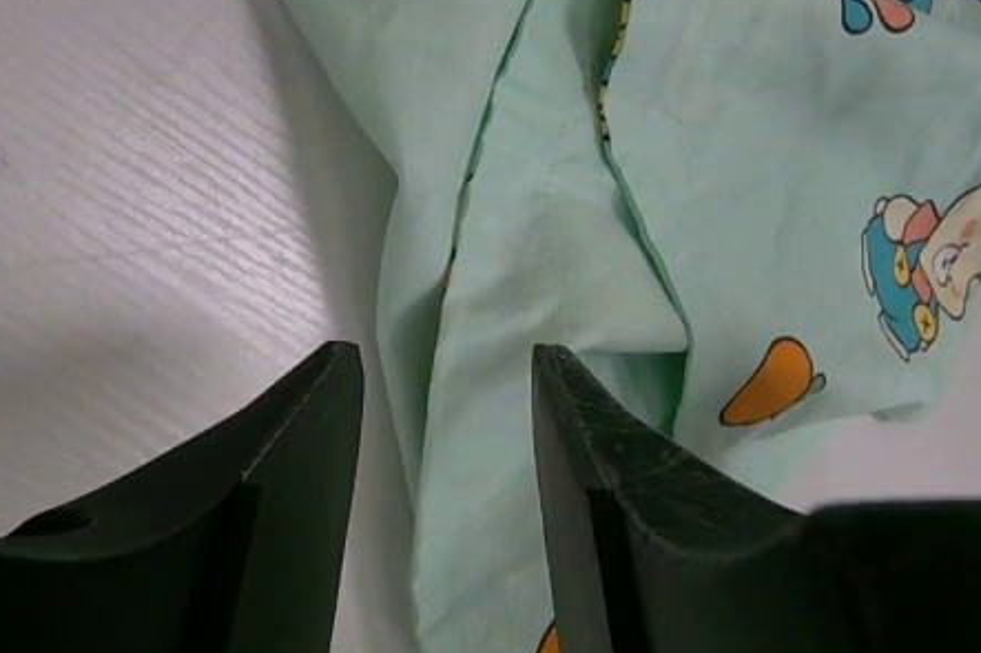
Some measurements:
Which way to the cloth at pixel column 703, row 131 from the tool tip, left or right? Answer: For the cloth, it's right.
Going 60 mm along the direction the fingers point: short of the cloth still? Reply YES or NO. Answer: YES
